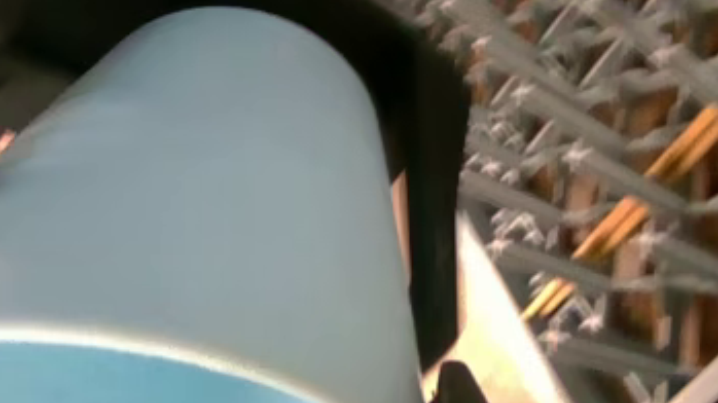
Question: Between the surface at x=457, y=17 and the surface at x=431, y=255, what's the distance in inches?
Answer: They're about 15.6 inches apart.

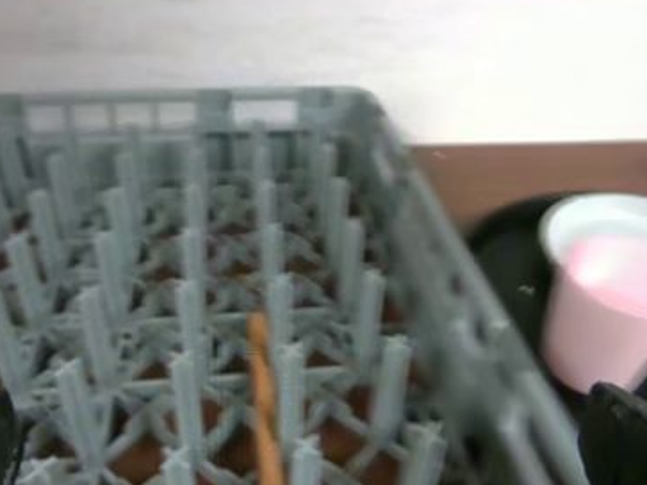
Question: Between the surface at x=127, y=216 and the surface at x=50, y=421, what's the distance in inches?
Answer: They're about 7.0 inches apart.

